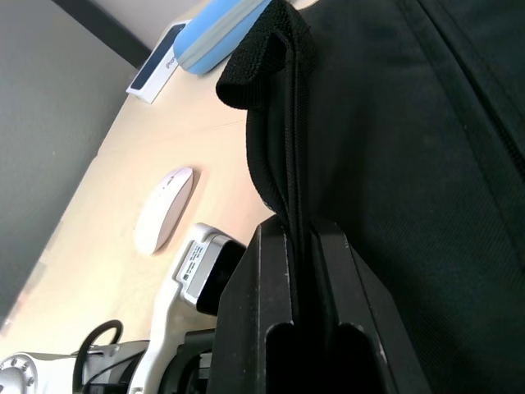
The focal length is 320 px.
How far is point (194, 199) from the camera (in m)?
0.346
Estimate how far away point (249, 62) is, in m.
0.092
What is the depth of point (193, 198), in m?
0.348
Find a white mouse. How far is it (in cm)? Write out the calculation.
Position in the image: (165, 204)
Opposite edges: (141, 252), (183, 167)
Span in the image = √((183 - 141)² + (252 - 167)²) = 95 px
Real span ≈ 10.7 cm
Depth = focal length × real span / span in the image = 320 × 10.7 / 95 = 36.0 cm
